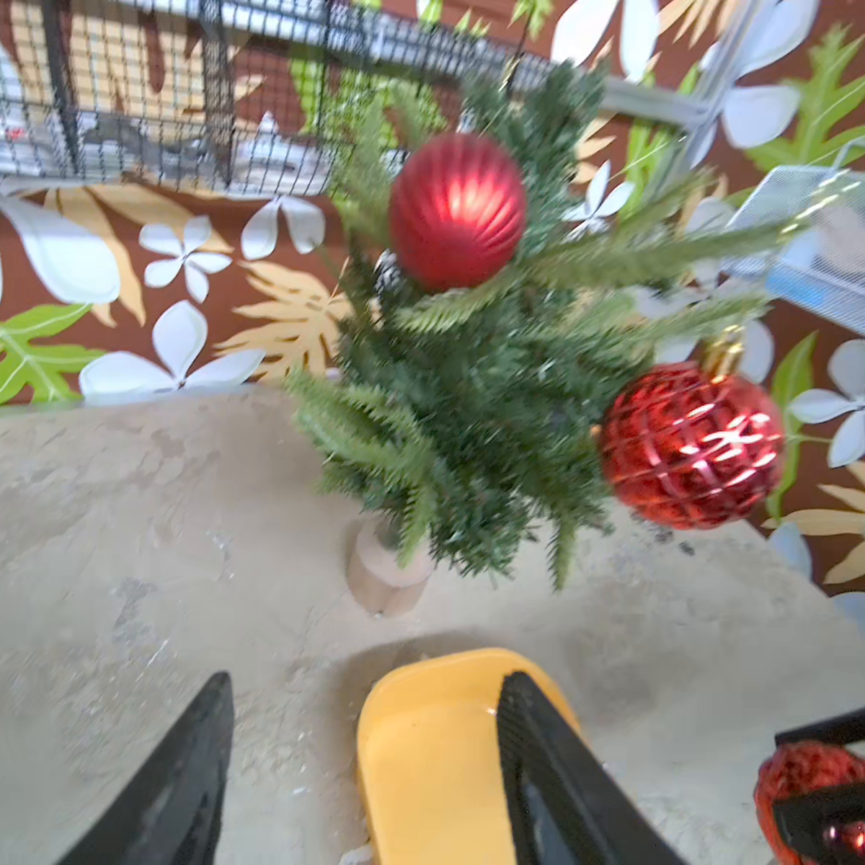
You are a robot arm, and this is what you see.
**Question:** In this photo, which edge of the ribbed red bauble located at (456, 213) faces toward the lattice red bauble located at (690, 447): right or left? Return JSON.
**Answer:** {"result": "right"}

**Question:** If the picture were rotated 90 degrees to the right, would the ribbed red bauble located at (456, 213) sit below or above the lattice red bauble located at (690, 447)? Return JSON.
**Answer:** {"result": "above"}

**Question:** If the photo is revealed on screen with a downward wipe, which of the ribbed red bauble located at (456, 213) or the lattice red bauble located at (690, 447) shows up first? Return JSON.
**Answer:** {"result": "the ribbed red bauble"}

